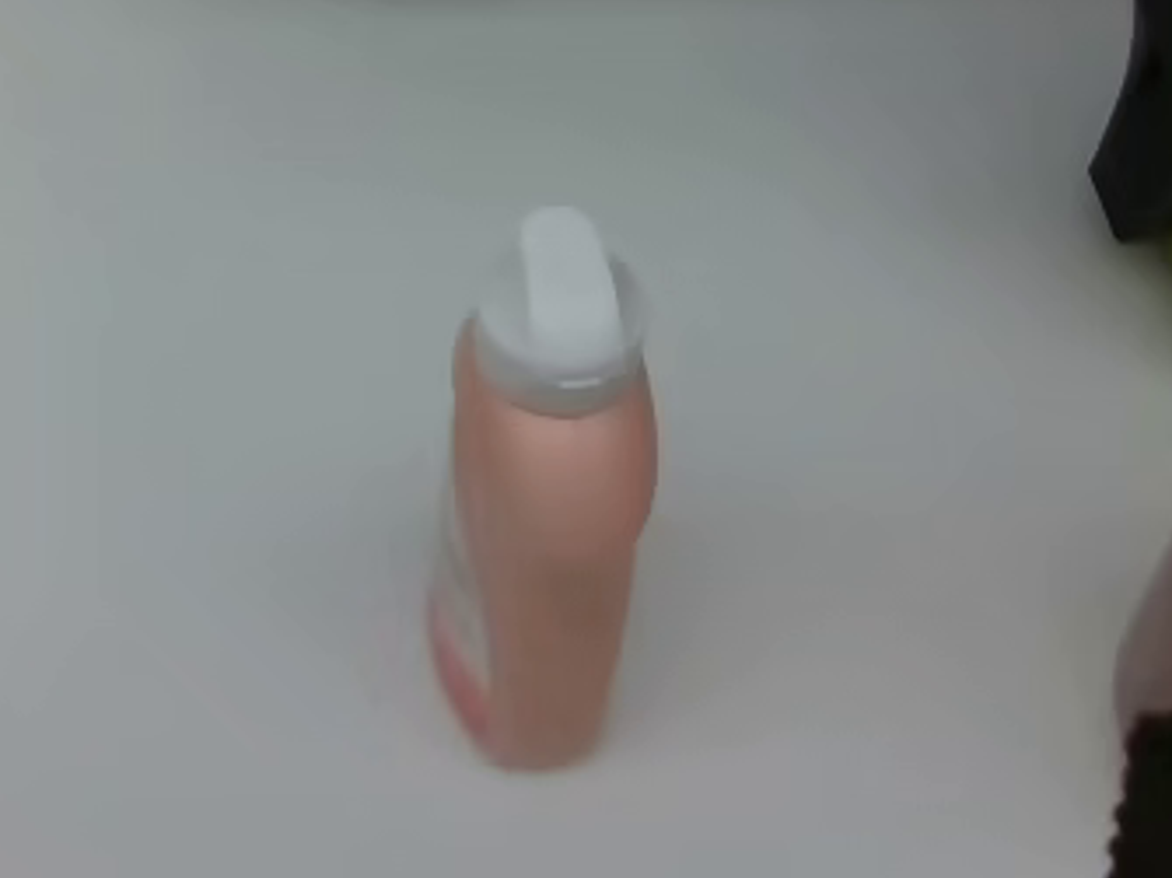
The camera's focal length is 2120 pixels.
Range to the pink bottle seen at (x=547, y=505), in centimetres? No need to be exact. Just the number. 34
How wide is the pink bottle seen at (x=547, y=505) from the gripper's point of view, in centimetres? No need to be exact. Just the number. 3
